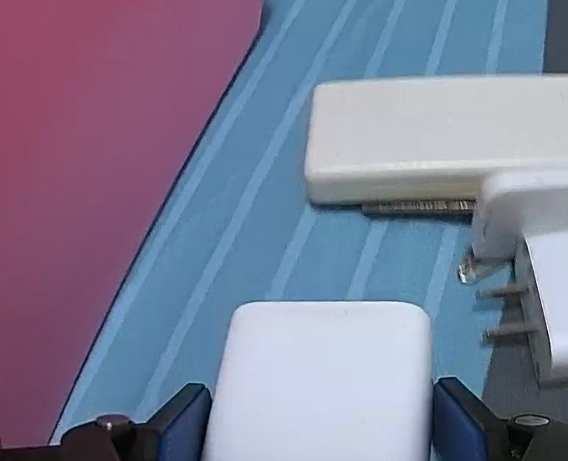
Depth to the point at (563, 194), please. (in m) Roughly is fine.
roughly 0.16 metres
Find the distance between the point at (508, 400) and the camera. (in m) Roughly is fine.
roughly 0.16 metres
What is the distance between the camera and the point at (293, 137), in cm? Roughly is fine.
roughly 23 centimetres
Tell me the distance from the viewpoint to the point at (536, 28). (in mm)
roughly 253 millimetres
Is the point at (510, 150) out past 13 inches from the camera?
no
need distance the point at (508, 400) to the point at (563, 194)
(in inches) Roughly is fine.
roughly 2 inches
